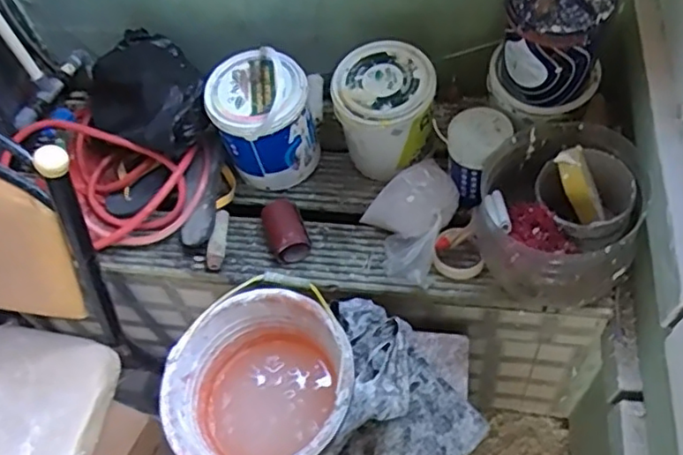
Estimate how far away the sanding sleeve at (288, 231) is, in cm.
112.7
